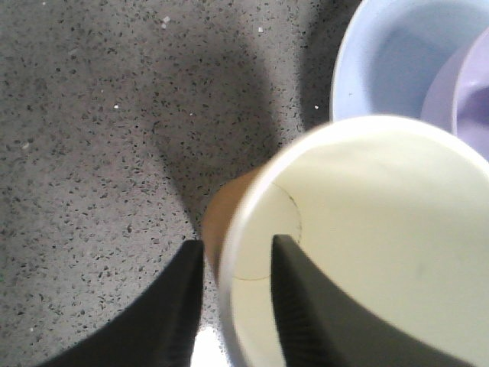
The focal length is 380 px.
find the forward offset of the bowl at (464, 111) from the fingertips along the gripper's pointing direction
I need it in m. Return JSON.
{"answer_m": 0.145}
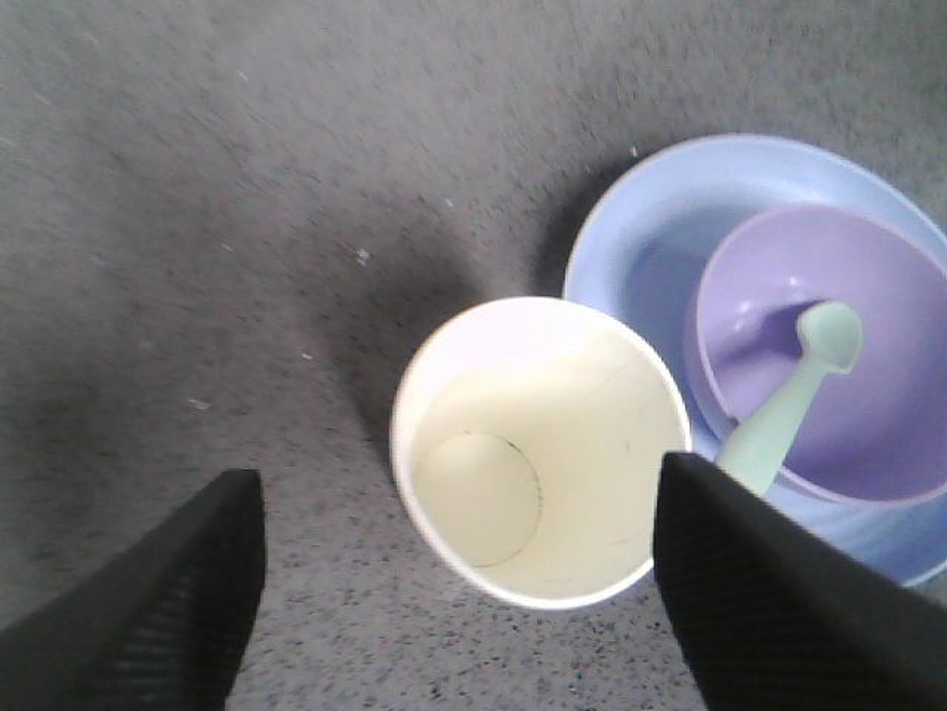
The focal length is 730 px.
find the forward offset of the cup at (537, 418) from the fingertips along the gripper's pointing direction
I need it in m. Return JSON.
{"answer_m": 0.146}
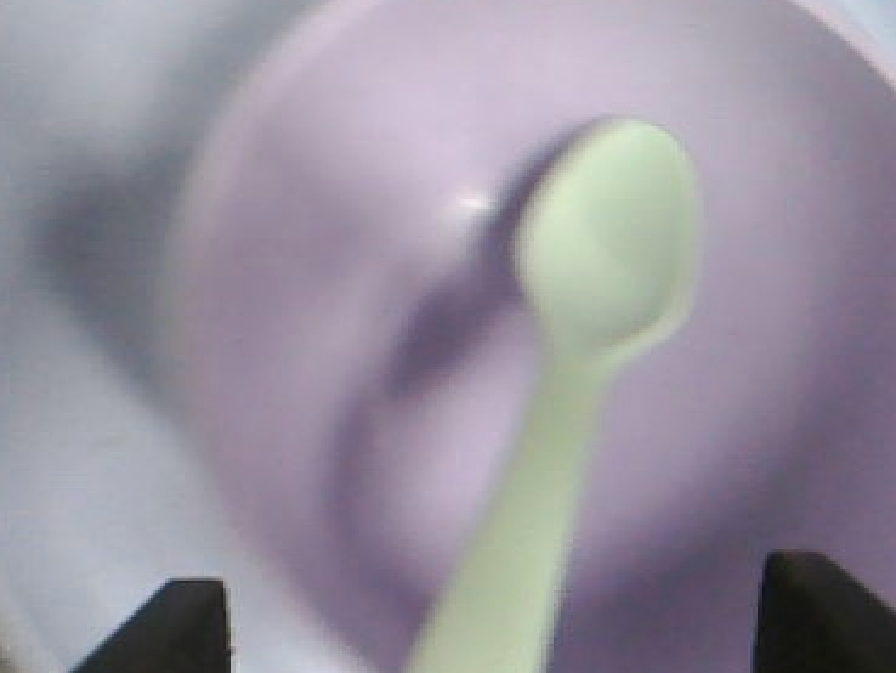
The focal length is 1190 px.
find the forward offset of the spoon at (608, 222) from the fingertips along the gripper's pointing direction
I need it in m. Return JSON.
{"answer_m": 0.119}
